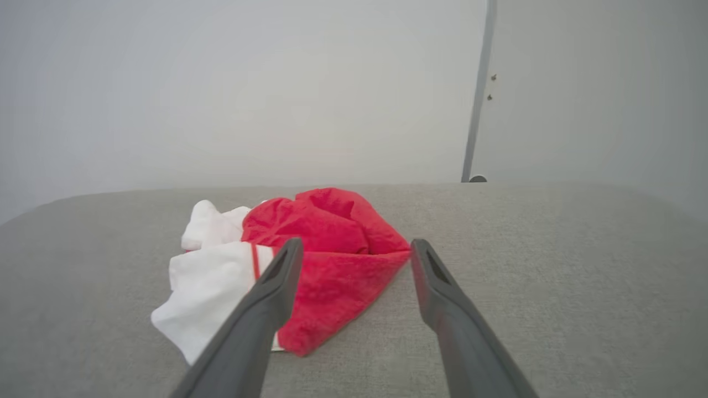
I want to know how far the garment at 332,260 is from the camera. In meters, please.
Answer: Roughly 0.195 m.
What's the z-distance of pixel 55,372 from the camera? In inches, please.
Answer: Around 7.4 in.
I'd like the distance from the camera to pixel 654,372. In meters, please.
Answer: The camera is 0.164 m from pixel 654,372.
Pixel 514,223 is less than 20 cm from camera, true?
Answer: No.
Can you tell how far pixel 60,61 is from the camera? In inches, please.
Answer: Looks like 21.1 in.
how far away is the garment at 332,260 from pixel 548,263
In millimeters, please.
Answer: ~203 mm
